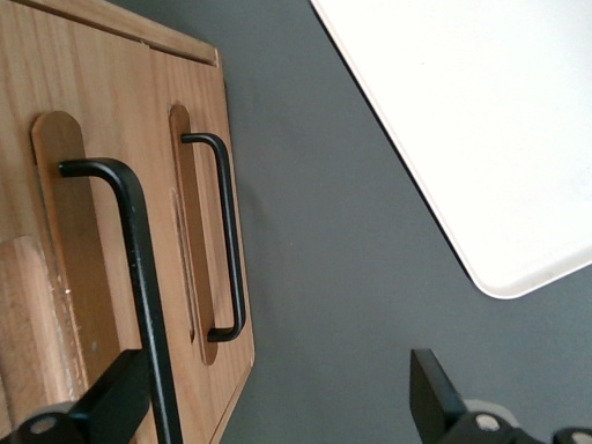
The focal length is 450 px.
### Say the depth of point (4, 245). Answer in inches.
7 in

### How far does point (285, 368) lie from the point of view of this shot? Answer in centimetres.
52 cm

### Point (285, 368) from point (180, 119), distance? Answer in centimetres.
32 cm

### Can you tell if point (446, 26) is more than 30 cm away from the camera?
yes

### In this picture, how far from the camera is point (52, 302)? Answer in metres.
0.19 m

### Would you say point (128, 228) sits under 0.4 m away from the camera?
yes

